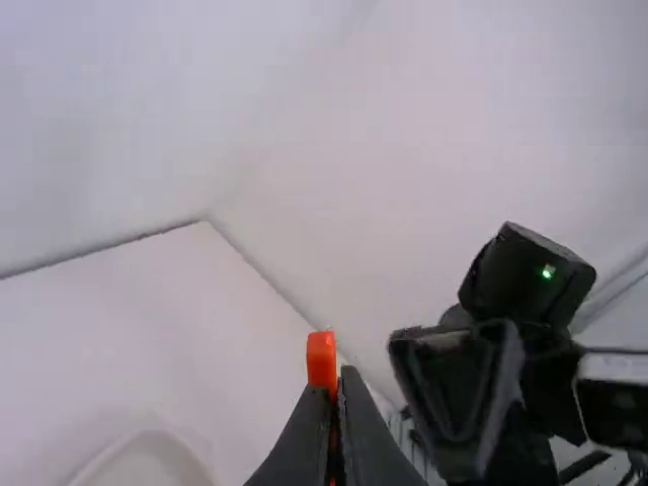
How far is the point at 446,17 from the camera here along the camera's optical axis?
832mm

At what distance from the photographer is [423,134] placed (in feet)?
2.91

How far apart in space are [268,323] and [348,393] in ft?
2.78

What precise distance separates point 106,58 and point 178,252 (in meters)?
0.50

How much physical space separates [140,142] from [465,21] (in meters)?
0.69

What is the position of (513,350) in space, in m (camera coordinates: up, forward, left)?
(-0.049, 0.183, -0.084)

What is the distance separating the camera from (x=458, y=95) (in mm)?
855

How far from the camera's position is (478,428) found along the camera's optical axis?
0.503 feet

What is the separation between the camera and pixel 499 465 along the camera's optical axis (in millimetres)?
220

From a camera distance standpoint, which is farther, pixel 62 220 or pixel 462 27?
pixel 462 27

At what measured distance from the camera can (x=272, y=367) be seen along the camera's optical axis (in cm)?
79.4

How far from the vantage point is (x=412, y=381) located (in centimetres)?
18.7

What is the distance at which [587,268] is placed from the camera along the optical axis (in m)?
0.27

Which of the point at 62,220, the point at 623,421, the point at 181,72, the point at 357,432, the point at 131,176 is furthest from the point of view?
the point at 131,176

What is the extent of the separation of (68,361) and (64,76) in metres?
0.34

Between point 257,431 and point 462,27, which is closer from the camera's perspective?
point 257,431

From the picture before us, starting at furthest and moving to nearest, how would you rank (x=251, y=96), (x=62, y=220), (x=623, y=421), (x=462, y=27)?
(x=462, y=27), (x=251, y=96), (x=62, y=220), (x=623, y=421)

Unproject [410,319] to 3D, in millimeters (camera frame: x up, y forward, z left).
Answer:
(-178, 970, -191)

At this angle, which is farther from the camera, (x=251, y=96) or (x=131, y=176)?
(x=251, y=96)

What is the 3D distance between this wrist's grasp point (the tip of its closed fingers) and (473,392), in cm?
10.0

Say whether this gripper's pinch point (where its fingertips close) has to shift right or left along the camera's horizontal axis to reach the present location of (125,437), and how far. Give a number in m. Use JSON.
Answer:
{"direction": "left", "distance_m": 0.236}

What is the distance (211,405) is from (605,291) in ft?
2.69

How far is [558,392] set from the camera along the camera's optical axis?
220 millimetres

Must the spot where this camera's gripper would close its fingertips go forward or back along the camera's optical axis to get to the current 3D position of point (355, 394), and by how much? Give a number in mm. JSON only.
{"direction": "back", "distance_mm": 17}

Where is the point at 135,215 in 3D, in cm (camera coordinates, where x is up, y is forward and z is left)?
(5.8, 71.8, 36.1)

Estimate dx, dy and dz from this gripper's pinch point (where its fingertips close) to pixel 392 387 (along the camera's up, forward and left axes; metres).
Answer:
(-0.324, 0.911, -0.151)

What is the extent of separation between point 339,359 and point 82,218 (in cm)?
66.3
